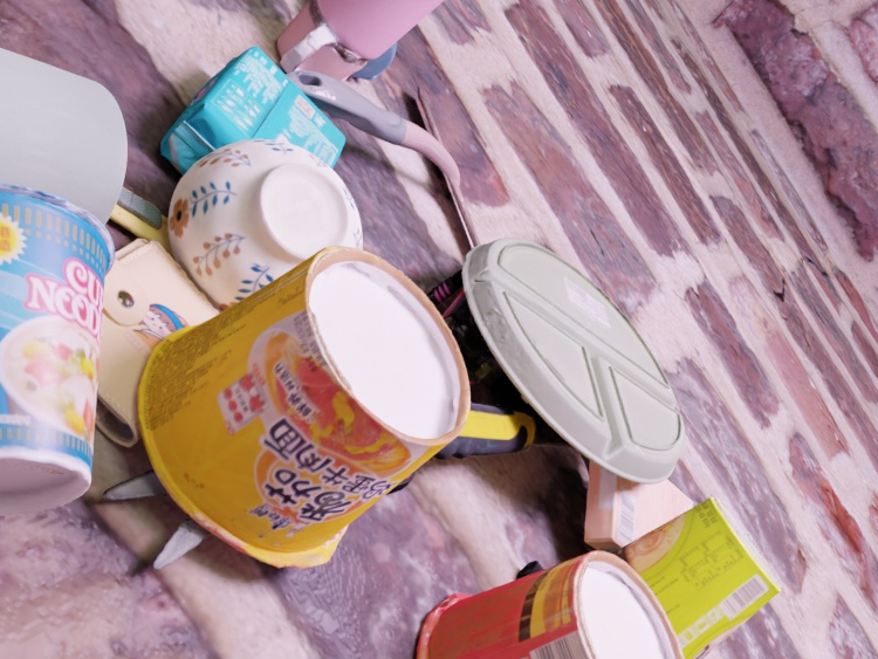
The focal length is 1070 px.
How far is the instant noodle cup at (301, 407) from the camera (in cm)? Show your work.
Endpoints: (182, 511), (416, 286)
True span: about 16.2 cm
Span in the image = sqrt((416 - 182)^2 + (511 - 286)^2) = 325 px
Distance = focal length * true span / span in the image = 1070 * 16.2 / 325 = 53.3 cm
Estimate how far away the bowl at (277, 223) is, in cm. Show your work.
Endpoints: (172, 254), (341, 179)
True span: about 10.6 cm
Span in the image = sqrt((341 - 172)^2 + (254 - 179)^2) = 185 px
Distance = focal length * true span / span in the image = 1070 * 10.6 / 185 = 61.3 cm
